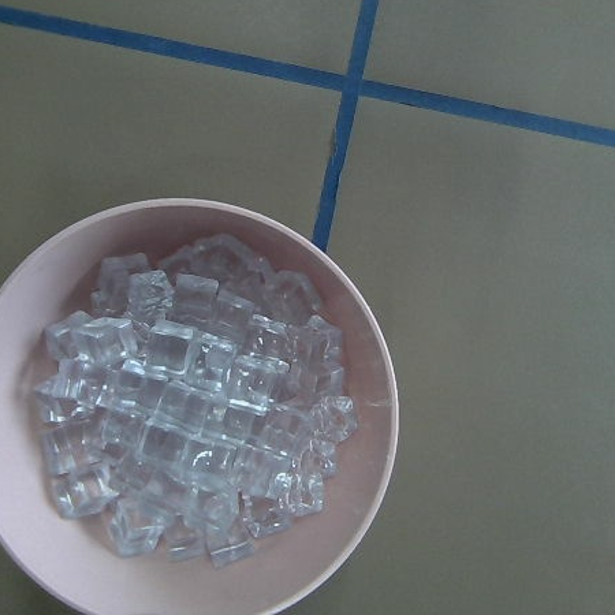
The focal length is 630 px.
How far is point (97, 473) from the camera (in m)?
0.339
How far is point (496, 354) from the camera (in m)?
0.388
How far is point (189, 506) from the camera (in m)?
0.336
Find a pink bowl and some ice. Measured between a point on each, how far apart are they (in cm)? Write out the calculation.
Pink bowl: pixel (66, 556), depth: about 31.6 cm
Ice: pixel (84, 492), depth: about 33.7 cm
Difference across the image: about 2.5 cm
Depth difference = 33.7 - 31.6 = 2.1 cm
Total distance = sqrt(difference across the image^2 + depth difference^2) = sqrt(2.5^2 + 2.1^2) = 3.3 cm
